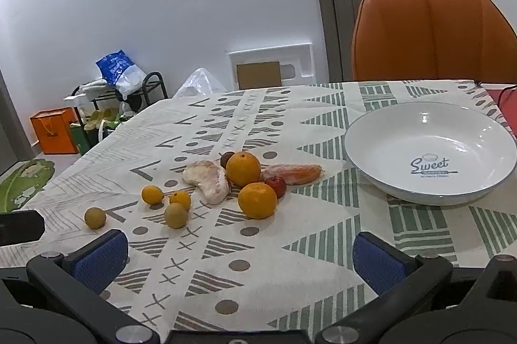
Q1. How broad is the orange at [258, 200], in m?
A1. around 0.040 m

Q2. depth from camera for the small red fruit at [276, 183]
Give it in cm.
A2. around 38.1 cm

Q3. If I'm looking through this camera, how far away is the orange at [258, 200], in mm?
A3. around 350 mm

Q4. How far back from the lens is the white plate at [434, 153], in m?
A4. around 0.383 m

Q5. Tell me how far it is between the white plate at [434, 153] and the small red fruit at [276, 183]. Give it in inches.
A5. around 7.8 in

